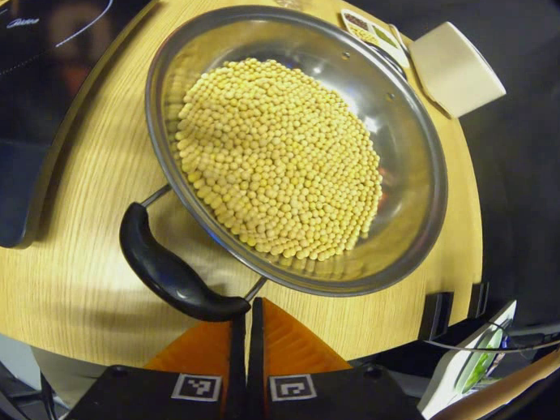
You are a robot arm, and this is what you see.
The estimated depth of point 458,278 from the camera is 30.6 cm.
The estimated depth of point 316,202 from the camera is 19.8 cm.
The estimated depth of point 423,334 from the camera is 24.8 cm.
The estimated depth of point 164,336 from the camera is 14.0 cm.
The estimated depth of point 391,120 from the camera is 23.5 cm.
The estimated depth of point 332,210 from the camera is 20.2 cm.
